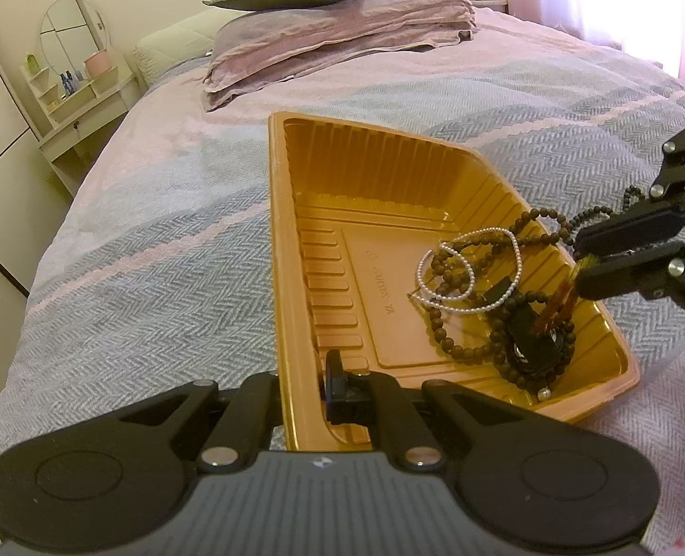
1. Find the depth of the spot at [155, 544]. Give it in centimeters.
3.2
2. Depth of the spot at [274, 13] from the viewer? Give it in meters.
0.663
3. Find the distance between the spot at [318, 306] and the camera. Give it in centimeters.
21.1
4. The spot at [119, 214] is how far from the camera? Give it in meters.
0.455
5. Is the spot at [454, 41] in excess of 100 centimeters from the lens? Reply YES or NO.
NO.
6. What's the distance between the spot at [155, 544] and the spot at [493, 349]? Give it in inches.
8.4
